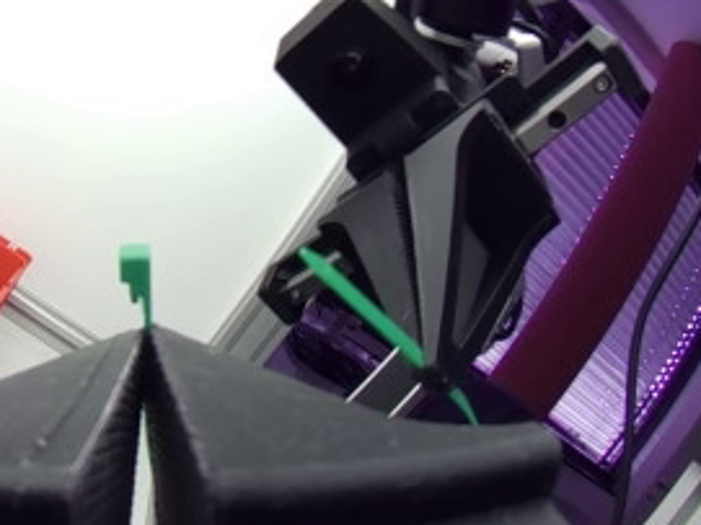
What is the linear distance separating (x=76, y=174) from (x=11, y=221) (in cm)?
12.0

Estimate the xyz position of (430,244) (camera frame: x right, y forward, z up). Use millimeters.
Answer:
(22, 156, 4)

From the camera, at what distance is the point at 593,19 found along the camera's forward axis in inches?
100.15

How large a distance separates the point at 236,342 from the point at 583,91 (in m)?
0.710

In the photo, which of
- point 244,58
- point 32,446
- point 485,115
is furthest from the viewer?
point 244,58

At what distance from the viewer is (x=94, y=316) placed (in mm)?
795

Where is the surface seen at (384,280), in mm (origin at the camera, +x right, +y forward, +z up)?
(9, 162, -5)

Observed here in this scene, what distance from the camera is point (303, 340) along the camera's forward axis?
185.9 centimetres

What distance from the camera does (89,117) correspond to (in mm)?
719

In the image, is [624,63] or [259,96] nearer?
[624,63]

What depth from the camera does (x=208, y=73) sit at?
0.747 meters

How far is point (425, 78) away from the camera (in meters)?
0.205

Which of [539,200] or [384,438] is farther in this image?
[539,200]

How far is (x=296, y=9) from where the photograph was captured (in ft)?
2.484

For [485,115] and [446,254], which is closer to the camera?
[446,254]

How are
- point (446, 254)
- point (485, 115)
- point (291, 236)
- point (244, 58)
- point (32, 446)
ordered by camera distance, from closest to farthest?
point (32, 446), point (446, 254), point (485, 115), point (244, 58), point (291, 236)

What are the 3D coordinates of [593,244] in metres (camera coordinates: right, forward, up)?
(1.096, 2.458, 0.044)

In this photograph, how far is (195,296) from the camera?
0.825 m

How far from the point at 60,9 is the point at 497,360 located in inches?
91.03

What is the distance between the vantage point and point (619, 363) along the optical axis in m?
3.323

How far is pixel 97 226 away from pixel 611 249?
221.1cm

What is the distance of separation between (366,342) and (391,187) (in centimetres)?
194.2

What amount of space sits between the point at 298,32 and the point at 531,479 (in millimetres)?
188
